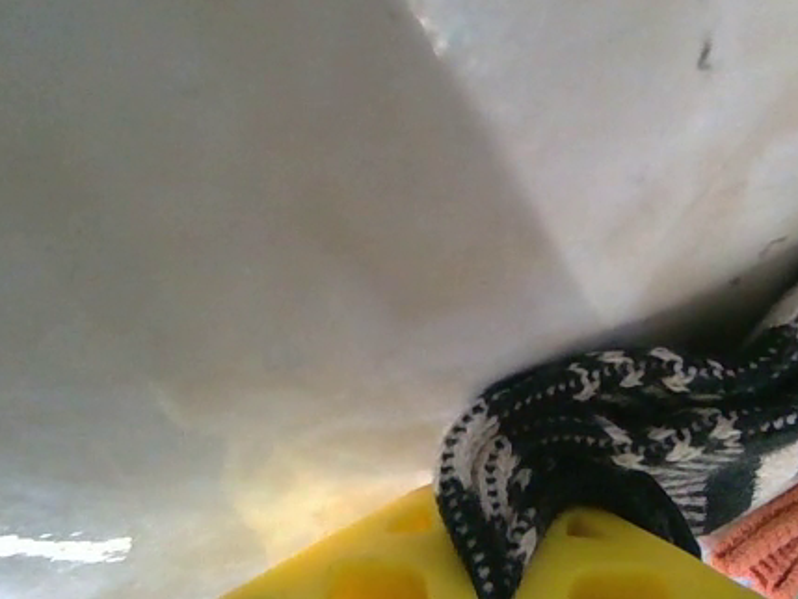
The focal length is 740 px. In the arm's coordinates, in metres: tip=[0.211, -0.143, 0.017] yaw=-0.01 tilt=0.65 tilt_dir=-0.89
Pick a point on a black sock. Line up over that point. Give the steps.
Black sock: at (651, 428)
Where the gripper would land: (472, 482)
Error right in the image ~ 0.019 m
Error up in the image ~ 0.016 m
Image right, in the arm's axes = (cos(yaw), sin(yaw)) = (cos(-0.01), sin(-0.01)) = (1.000, -0.010)
Image up, in the arm's axes = (-sin(yaw), cos(yaw)) = (0.010, 1.000)
Move = error right * image right + error up * image up = 0.019 * (1.000, -0.010) + 0.016 * (0.010, 1.000) = (0.019, 0.016) m
Goal = tip + move = (0.211, -0.143) + (0.019, 0.016) = (0.230, -0.127) m
Length of the move = sqrt(0.019**2 + 0.016**2) = 0.025 m
Lined up already (within 0.02 m)? 0.025 >= 0.02, so no
